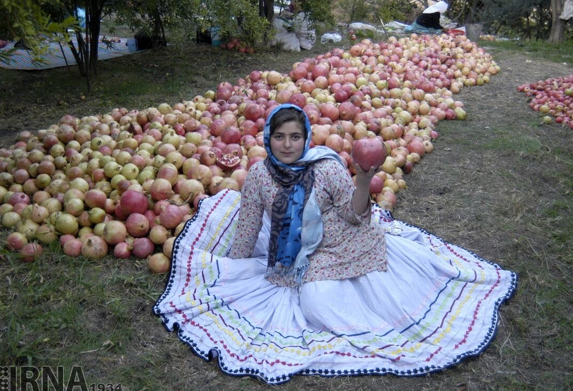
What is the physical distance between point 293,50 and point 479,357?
7927 mm

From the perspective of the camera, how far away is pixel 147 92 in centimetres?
678

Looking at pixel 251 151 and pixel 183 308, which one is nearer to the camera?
pixel 183 308

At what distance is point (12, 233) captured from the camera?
3.28m

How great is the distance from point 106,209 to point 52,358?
1.40m

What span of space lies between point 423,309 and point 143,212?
84.8 inches

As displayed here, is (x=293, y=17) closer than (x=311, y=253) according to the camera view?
No

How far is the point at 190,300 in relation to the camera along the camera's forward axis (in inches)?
108

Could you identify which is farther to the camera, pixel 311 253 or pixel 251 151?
pixel 251 151

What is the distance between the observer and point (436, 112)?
5.96 meters

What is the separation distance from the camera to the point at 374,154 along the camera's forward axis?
2.21m

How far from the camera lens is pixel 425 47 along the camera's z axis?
812cm

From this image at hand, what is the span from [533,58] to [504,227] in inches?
314

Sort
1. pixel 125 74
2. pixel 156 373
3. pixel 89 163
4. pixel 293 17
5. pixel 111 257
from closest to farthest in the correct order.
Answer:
pixel 156 373 < pixel 111 257 < pixel 89 163 < pixel 125 74 < pixel 293 17

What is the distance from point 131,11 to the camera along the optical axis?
6.18 metres

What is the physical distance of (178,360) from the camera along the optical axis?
2452 millimetres

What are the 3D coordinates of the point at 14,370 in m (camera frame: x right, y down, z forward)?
(-1.41, 0.90, 2.28)

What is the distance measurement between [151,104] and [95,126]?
1670mm

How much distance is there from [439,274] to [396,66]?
178 inches

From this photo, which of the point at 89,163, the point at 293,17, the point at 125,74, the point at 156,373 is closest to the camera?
the point at 156,373

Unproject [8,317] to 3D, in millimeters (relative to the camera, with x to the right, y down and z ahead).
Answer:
(-1658, 730, 2642)

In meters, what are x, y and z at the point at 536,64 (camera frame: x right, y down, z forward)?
(5.18, -2.71, 9.36)

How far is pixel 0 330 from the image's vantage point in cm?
255
